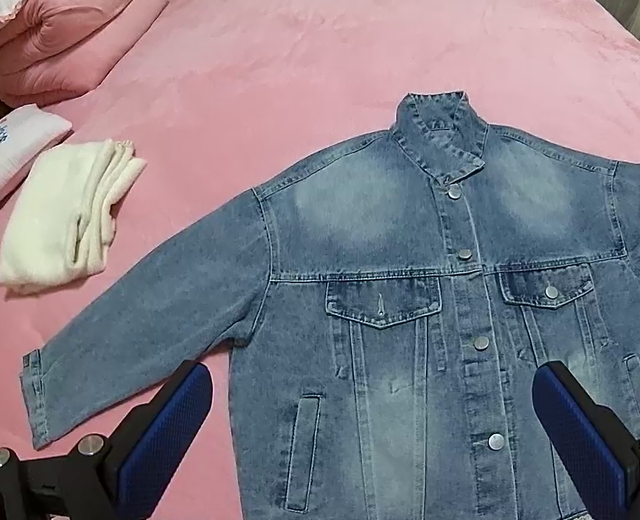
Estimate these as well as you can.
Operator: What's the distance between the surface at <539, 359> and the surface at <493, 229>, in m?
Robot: About 0.190 m
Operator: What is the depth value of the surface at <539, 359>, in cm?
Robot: About 38.5 cm
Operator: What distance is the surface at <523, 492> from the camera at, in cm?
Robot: About 29.9 cm
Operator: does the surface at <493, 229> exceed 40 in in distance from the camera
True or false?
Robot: False
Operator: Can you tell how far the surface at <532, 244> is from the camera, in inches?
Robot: About 18.1 in
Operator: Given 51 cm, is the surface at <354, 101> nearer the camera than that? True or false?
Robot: False
